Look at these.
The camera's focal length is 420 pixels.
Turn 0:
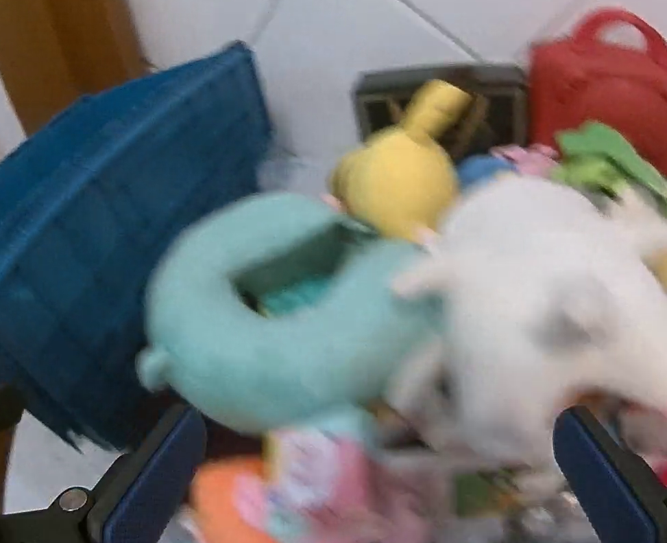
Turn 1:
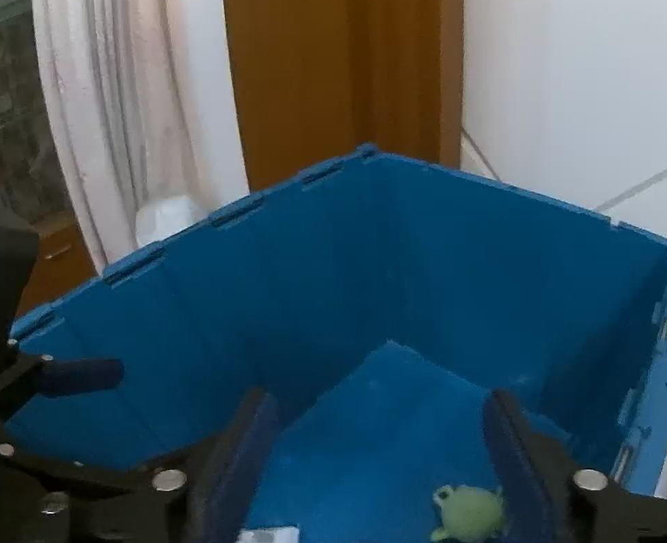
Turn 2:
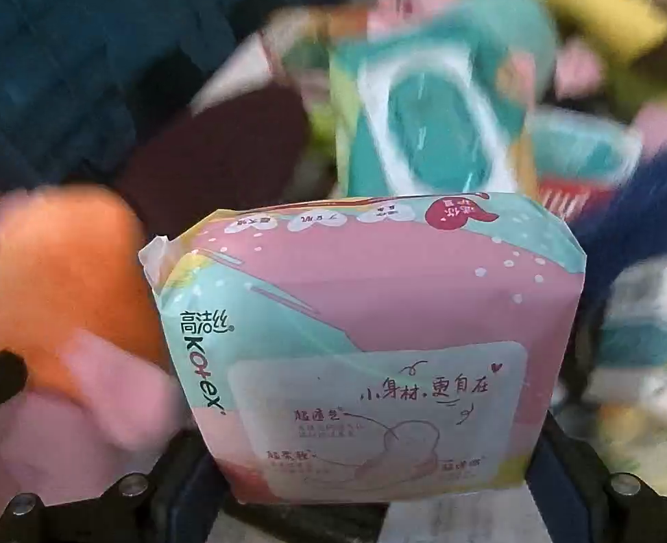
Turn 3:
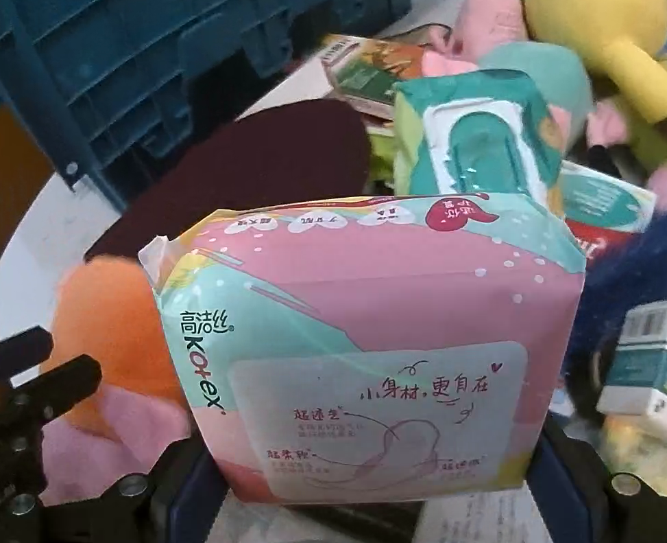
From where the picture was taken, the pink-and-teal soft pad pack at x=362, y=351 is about 73 mm away.
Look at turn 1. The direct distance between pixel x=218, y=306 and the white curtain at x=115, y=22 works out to 1043 mm.
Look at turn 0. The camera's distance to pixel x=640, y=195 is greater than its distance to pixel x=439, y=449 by 64 mm.
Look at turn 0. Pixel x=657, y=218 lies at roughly 334 mm from the camera.
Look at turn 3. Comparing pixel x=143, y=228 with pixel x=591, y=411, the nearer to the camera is pixel x=591, y=411.
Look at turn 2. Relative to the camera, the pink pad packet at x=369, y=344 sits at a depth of 73 mm.
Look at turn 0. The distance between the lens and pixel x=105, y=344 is 373 mm.
